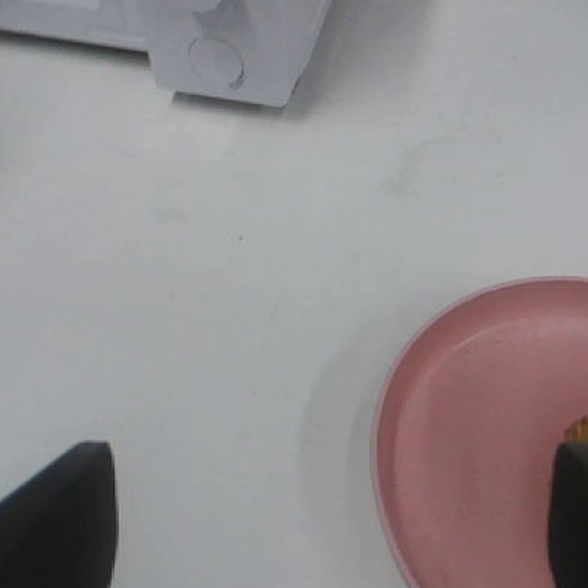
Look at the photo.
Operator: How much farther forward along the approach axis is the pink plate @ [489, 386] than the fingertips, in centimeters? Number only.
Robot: 24.3
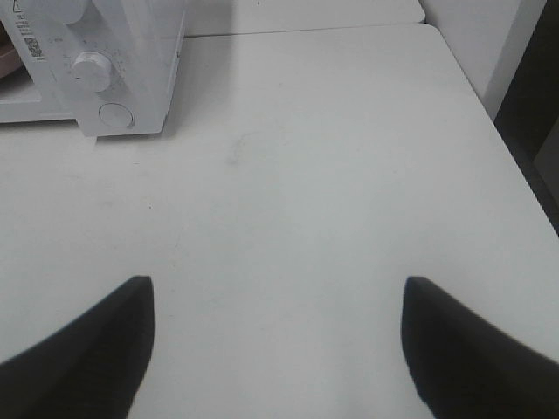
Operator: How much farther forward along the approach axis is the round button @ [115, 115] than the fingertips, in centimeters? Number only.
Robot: 39.8
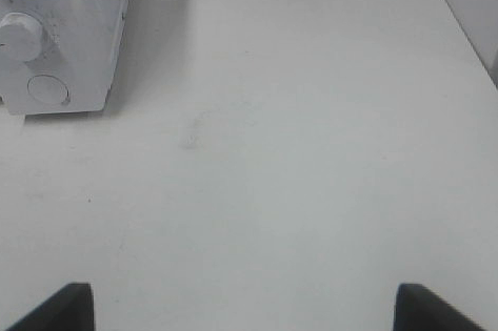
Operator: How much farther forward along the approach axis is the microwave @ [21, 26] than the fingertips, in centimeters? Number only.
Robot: 34.8
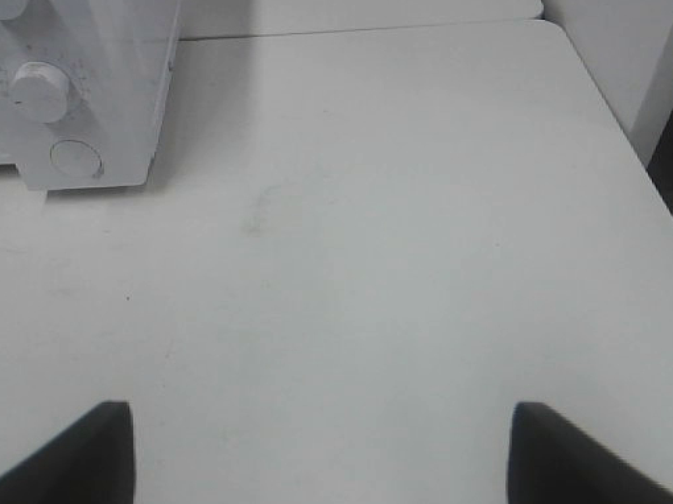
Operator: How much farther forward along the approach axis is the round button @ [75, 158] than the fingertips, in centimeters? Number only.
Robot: 39.8
